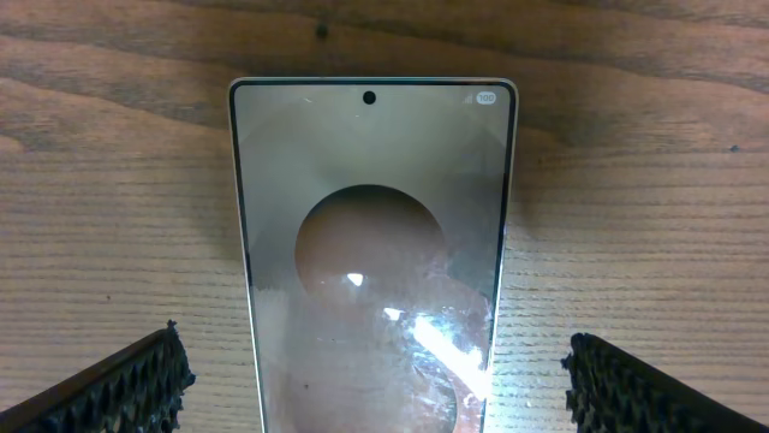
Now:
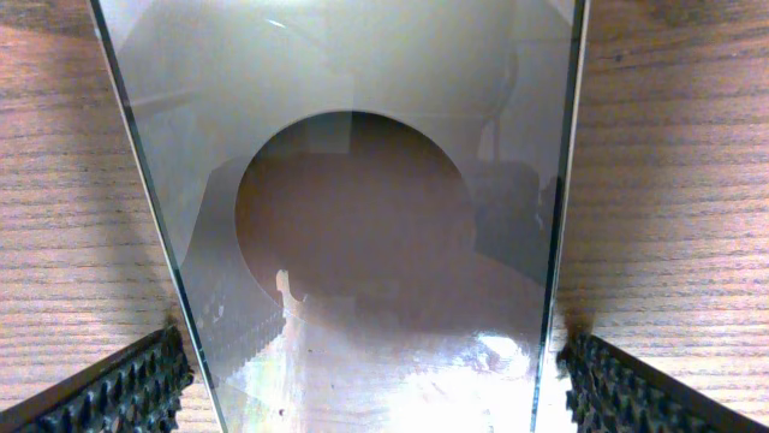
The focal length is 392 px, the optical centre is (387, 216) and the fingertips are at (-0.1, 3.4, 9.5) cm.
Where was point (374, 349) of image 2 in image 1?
[377, 340]
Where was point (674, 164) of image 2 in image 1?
[577, 228]
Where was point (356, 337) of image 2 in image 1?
[365, 331]
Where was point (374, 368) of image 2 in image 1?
[376, 355]
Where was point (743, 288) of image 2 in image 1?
[628, 313]
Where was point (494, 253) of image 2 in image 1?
[459, 277]
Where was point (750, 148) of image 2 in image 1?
[622, 221]
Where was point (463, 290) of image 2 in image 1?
[439, 302]
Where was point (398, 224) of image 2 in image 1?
[400, 255]
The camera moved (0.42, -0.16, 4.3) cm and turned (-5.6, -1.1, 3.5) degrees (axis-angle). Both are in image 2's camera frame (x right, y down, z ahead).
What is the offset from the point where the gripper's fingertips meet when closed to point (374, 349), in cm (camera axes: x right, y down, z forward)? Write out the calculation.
In image 1: (377, 340)
Lens distortion: small
Corrected for the turn = (377, 340) rotated by (5.6, 1.1, -3.5) degrees = (391, 299)
Disparity in y = 299 - 349 = -50 px
Pixels from centre = 299 - 216 = 83 px
Depth = (focal length * move down - pixels from centre * move ahead) / disparity = (392 * (-0.16) - 83 * 4.3) / (-50) = (-62.72 - 356.9) / (-50) = -419.62 / (-50) = 8.4 cm
Right of the camera = (x - centre x) * depth / focal length = (374 - 387) * 8.4 / 392 = -0.3 cm
Down from the camera = (y - centre y) * depth / focal length = (349 - 216) * 8.4 / 392 = 2.9 cm
From the fingertips = (right, down, depth) - fingertips = (-0.3, 2.9, 8.4) - (-0.1, 3.4, 9.5) = (-0.2, -0.5, -1.1) cm
If I closed now, would that point be between the fingertips? yes
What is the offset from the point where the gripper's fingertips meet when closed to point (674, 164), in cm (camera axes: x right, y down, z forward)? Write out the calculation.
In image 1: (577, 228)
Lens distortion: small
Corrected for the turn = (577, 228) rotated by (5.6, 1.1, -3.5) degrees = (586, 178)
Disparity in x = 586 - 674 = -88 px
Pixels from centre = 586 - 387 = 199 px
Depth = (focal length * move right - pixels from centre * move ahead) / disparity = (392 * 0.42 - 199 * 4.3) / (-88) = (164.64 - 855.7) / (-88) = -691.06 / (-88) = 7.9 cm
Right of the camera = (x - centre x) * depth / focal length = (674 - 387) * 7.9 / 392 = 5.8 cm
Down from the camera = (y - centre y) * depth / focal length = (164 - 216) * 7.9 / 392 = -1.0 cm
From the fingertips = (right, down, depth) - fingertips = (5.8, -1.0, 7.9) - (-0.1, 3.4, 9.5) = (5.9, -4.4, -1.6) cm
If I closed now, would that point be between the fingertips? no
